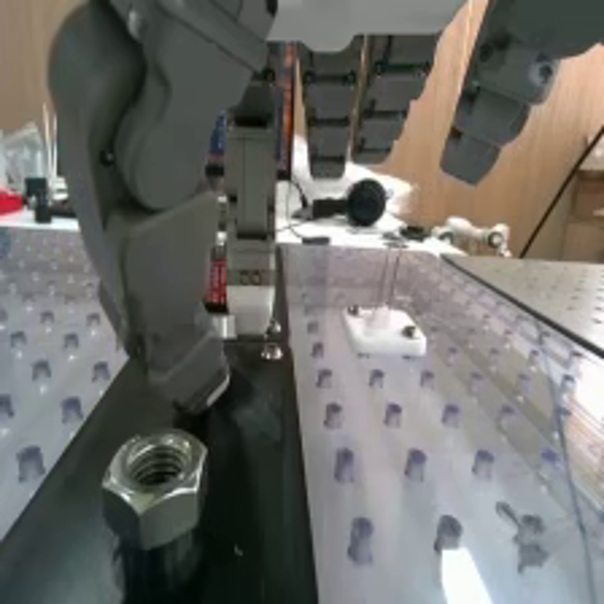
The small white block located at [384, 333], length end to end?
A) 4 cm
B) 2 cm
A)
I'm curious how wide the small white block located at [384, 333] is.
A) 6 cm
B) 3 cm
B)
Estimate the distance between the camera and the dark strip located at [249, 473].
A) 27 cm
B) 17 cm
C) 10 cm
C)
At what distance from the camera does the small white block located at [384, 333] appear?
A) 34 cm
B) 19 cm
B)
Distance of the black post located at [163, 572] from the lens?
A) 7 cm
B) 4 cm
A)
